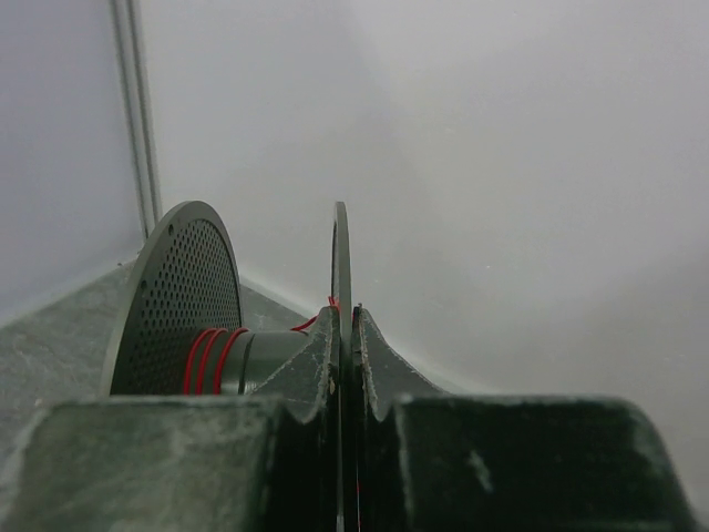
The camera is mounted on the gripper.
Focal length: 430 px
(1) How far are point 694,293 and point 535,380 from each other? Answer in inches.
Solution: 8.6 in
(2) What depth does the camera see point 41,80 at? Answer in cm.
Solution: 58.8 cm
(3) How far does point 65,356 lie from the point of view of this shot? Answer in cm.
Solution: 57.6 cm
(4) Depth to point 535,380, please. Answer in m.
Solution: 0.587 m
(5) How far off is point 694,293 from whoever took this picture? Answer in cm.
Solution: 44.7 cm
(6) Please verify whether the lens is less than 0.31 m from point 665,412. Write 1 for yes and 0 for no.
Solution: 0
